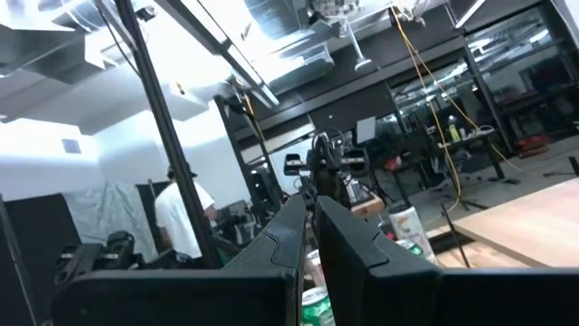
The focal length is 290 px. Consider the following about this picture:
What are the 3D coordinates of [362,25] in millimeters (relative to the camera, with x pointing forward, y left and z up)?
(4699, -1166, 2182)

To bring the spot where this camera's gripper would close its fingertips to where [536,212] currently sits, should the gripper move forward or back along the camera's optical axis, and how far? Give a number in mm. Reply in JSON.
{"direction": "forward", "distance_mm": 262}

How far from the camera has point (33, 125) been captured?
3.208 metres

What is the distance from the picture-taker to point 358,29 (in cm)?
476.6

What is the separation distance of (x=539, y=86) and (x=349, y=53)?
290.9 centimetres

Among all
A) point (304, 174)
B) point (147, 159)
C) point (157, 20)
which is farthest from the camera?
point (147, 159)

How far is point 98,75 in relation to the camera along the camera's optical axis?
3.045 m

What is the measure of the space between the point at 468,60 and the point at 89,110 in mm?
5435

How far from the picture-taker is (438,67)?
4700mm

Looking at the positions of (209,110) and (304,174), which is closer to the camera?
(304,174)

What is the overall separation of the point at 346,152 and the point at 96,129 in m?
4.161

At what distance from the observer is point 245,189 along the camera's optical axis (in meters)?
4.153

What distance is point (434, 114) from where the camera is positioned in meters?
4.622

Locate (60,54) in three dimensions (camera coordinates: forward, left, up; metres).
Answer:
(2.542, 2.003, 0.934)

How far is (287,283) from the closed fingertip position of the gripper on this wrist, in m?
0.074

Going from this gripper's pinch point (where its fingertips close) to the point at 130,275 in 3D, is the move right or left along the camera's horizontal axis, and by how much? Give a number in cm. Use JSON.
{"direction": "left", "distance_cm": 2.9}

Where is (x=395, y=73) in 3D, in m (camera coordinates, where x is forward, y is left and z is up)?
(4.807, -1.740, 1.443)

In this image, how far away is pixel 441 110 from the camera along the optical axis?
462.2 centimetres

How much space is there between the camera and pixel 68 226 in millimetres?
2468

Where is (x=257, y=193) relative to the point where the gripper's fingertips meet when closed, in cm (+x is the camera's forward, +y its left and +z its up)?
(409.7, 47.0, -42.7)

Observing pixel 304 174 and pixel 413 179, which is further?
pixel 413 179

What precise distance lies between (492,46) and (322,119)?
2.870 metres

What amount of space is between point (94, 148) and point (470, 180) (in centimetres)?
532.9

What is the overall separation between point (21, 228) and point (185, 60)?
7.857ft

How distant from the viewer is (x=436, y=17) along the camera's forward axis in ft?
15.578

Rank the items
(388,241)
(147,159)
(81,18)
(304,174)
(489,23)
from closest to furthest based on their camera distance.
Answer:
1. (388,241)
2. (304,174)
3. (81,18)
4. (147,159)
5. (489,23)

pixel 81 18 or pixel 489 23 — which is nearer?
pixel 81 18
